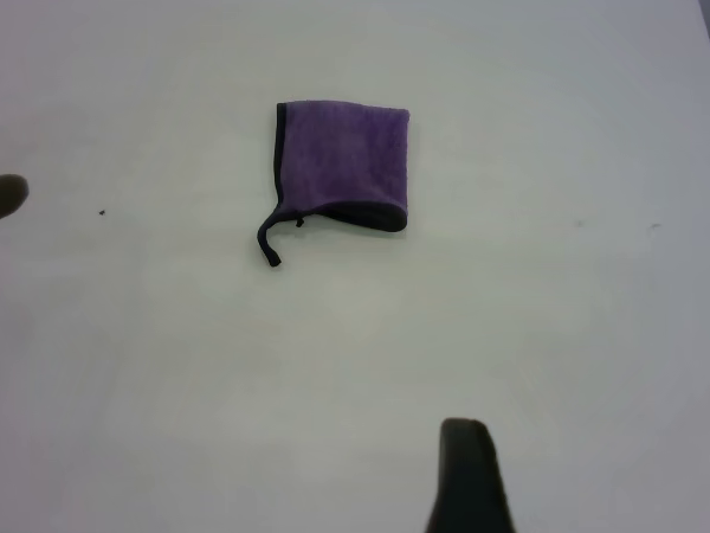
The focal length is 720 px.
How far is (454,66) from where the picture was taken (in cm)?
65.5

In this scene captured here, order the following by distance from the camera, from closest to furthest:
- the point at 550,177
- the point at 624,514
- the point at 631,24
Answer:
the point at 624,514 < the point at 550,177 < the point at 631,24

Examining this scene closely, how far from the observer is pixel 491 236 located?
0.563 m

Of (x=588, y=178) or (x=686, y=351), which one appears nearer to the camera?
(x=686, y=351)

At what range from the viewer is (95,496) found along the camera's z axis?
0.453 meters

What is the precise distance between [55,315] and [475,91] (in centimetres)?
39.3

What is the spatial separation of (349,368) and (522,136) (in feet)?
0.848

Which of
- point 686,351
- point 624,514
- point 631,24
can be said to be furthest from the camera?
point 631,24

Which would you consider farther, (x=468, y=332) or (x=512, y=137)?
(x=512, y=137)

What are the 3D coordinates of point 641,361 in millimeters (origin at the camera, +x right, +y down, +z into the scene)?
(201, 67, 512)

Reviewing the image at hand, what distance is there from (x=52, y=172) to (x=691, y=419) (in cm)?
51.1

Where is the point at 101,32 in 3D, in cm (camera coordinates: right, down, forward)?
(-23.2, -21.4, 66.4)

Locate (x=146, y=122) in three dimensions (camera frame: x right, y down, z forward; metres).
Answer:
(-0.177, -0.122, 0.611)

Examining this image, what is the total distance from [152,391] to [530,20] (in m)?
0.481

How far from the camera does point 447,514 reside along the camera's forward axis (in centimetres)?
9.5

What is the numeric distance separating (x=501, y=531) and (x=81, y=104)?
61.0 centimetres

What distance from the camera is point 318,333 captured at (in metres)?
0.516

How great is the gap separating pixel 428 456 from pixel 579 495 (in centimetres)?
9.7

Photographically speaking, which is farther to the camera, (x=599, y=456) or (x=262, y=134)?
(x=262, y=134)

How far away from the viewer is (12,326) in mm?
512

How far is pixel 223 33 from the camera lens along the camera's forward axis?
66.8 centimetres

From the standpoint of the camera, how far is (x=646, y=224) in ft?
1.877

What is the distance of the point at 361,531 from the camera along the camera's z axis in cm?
44.7
